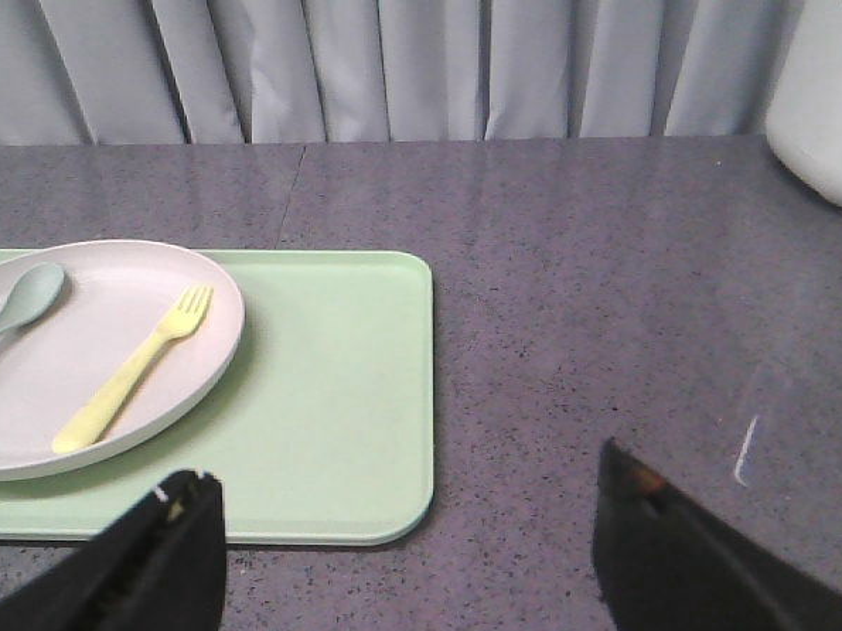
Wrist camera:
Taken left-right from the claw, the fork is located 183 millimeters left.
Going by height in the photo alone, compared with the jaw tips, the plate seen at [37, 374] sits higher.
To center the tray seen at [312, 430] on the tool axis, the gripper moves 51 millimeters left and 132 millimeters down.
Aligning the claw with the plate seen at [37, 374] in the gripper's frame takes 232 millimeters left and 118 millimeters down.
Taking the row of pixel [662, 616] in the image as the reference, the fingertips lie above it.
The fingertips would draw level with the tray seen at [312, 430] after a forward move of 263 millimeters.
